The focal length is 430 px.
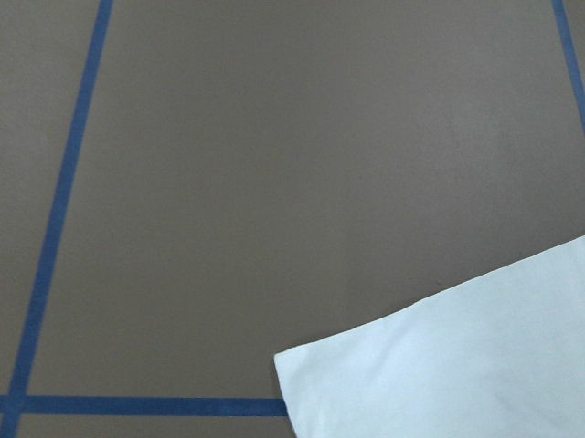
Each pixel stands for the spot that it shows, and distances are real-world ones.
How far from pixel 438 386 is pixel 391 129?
7.35 inches

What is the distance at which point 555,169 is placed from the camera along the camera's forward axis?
1.093ft

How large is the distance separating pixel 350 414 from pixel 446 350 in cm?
7.5

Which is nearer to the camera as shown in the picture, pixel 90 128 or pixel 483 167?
pixel 90 128

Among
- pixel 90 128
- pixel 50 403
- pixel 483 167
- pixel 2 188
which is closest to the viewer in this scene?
pixel 50 403

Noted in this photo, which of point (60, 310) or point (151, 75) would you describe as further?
point (151, 75)

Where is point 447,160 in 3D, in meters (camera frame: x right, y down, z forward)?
(0.118, -0.047, 0.325)

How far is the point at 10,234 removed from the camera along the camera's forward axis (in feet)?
0.887

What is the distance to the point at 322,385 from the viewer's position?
10.23 inches

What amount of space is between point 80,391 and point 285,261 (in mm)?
144

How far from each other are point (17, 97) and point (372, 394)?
1.040 feet

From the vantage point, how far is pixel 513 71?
361mm

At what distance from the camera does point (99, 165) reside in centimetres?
29.3

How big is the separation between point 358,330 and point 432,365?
52 mm

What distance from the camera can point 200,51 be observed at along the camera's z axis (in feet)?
1.091

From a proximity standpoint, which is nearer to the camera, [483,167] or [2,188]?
[2,188]

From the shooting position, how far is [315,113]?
0.326m

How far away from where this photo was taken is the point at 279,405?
0.255m

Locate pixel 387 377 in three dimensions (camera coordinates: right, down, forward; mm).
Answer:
(59, 98, 266)

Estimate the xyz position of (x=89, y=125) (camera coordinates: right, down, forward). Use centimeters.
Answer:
(-14.5, -6.8, 30.1)

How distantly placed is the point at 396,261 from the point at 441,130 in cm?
11.6

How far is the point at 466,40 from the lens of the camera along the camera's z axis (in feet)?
1.202

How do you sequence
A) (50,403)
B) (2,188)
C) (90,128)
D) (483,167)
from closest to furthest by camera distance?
(50,403) < (2,188) < (90,128) < (483,167)
